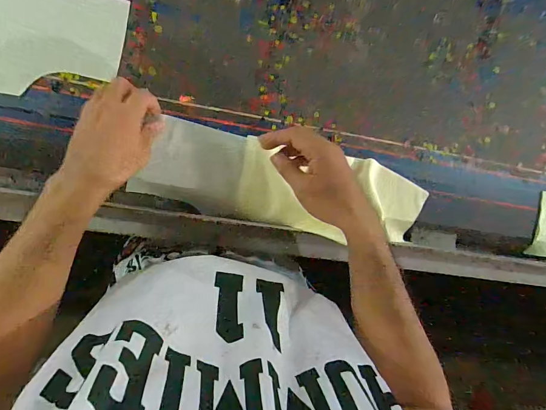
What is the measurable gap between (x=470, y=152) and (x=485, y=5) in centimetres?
22.9

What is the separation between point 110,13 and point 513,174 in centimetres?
64.3

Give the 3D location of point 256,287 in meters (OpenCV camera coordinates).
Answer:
(-0.019, 0.093, 0.396)

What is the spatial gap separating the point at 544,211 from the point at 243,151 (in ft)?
1.655

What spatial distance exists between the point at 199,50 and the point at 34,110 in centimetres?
22.6

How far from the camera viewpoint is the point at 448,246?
0.551 m

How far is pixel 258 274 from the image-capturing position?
416 mm

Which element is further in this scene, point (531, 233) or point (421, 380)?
point (531, 233)

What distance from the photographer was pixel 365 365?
33.1 cm

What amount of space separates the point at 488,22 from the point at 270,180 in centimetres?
42.4

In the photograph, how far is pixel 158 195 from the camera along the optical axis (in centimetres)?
47.8

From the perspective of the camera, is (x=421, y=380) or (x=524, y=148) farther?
(x=524, y=148)

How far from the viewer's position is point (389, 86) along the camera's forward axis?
0.523 m

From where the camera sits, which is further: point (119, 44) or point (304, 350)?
point (119, 44)

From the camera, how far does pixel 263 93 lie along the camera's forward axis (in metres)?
0.490

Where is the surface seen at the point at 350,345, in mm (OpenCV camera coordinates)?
(81, 147, 370)

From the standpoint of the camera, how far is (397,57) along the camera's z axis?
52.5 centimetres

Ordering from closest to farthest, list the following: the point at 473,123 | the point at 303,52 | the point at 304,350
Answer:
1. the point at 304,350
2. the point at 303,52
3. the point at 473,123

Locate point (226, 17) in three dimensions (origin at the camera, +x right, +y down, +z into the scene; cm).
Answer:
(-6.5, -26.1, 48.5)

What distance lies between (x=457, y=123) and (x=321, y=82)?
22.1 cm

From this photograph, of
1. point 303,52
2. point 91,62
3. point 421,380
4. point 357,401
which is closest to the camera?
point 357,401

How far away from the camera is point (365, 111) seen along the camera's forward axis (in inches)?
20.73

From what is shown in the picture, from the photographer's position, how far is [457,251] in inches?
21.48
